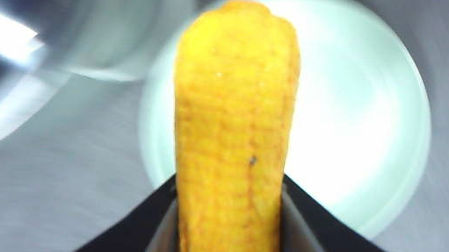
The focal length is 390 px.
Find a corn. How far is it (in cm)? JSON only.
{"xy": [236, 61], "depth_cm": 10.1}
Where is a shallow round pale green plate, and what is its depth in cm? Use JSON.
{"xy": [361, 130], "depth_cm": 30.0}
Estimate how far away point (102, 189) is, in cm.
31.2
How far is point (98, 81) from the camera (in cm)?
29.9
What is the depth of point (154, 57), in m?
0.277
